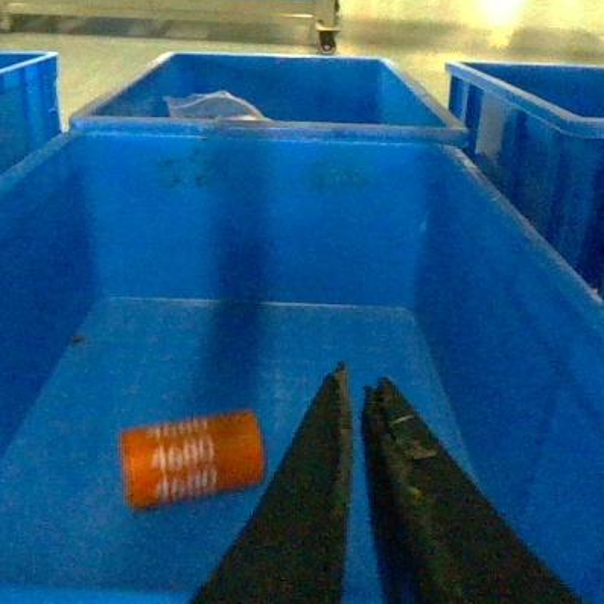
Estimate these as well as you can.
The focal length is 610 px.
**Question:** To pick up the orange cap, how wide is it across? (Unit: mm) Number only.
**Answer:** 44

**Question:** How far away from the viewer does the orange cap sit? (Unit: mm) Number only.
**Answer:** 343

**Question:** Whats the length of the orange cap
(Unit: mm) Number only.
**Answer:** 79

